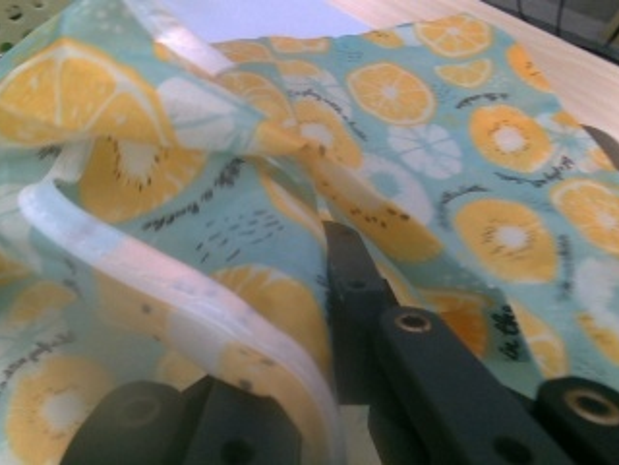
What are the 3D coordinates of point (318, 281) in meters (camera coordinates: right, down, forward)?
(0.002, 0.011, 0.090)

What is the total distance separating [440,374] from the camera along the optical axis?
0.062 metres

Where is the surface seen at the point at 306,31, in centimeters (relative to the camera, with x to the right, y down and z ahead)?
(-0.2, -13.7, 28.8)

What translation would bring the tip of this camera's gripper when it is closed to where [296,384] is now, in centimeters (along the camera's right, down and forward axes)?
(-0.2, 1.7, -4.7)

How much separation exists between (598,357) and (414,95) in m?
0.157

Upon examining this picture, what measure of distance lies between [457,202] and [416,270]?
0.176 ft

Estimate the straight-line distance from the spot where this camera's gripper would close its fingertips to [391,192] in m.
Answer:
0.114

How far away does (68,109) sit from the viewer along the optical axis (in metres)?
0.122

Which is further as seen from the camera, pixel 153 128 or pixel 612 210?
pixel 612 210

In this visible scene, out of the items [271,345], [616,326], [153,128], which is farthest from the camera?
[616,326]

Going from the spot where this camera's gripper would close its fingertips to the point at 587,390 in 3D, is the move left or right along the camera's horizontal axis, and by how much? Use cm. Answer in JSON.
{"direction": "right", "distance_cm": 4.0}

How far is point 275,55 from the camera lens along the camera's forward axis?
271 mm

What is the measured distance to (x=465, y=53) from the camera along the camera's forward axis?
0.266m

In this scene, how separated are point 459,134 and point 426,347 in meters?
0.191

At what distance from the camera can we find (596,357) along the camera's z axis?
0.590 ft

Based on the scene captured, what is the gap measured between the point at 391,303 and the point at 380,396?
0.059 ft

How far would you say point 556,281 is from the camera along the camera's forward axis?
7.70 inches

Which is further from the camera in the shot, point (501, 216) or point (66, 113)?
point (501, 216)

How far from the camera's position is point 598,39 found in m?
1.241

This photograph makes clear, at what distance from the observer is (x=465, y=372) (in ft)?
0.206

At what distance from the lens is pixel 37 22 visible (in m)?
0.230

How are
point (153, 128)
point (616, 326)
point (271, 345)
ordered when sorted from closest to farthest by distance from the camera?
point (271, 345) → point (153, 128) → point (616, 326)

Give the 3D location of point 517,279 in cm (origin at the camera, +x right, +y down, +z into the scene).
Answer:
(9.3, 2.1, 19.6)

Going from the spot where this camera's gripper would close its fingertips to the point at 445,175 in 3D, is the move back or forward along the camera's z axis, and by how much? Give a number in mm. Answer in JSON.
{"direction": "forward", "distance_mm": 109}

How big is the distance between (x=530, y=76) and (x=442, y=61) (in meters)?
0.053

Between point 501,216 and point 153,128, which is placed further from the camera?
point 501,216
